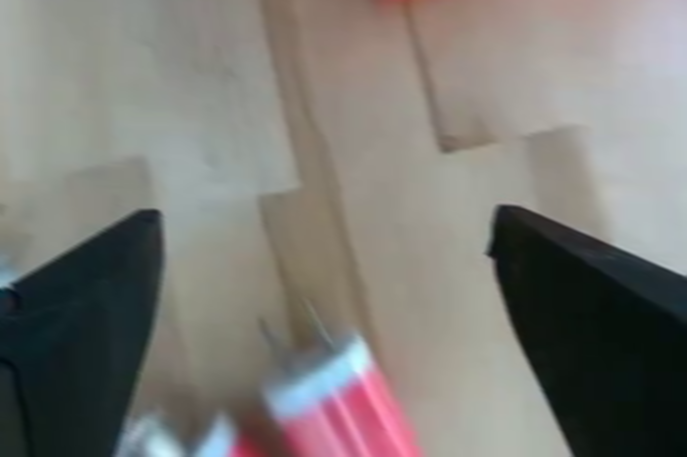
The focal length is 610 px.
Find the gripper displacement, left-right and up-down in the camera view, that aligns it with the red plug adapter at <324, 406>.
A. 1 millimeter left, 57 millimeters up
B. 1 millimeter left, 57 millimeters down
B
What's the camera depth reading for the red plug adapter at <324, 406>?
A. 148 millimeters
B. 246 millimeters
A
